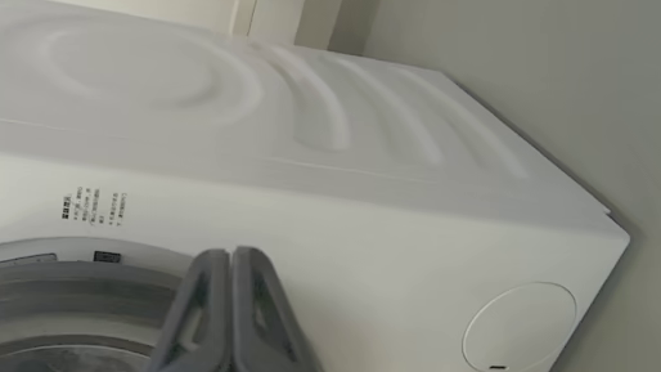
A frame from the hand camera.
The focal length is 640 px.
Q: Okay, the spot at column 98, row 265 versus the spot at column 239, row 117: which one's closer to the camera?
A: spot at column 98, row 265
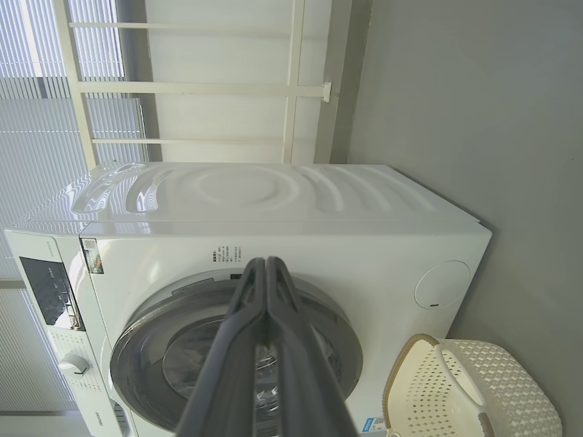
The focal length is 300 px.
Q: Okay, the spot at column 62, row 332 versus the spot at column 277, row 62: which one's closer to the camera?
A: spot at column 62, row 332
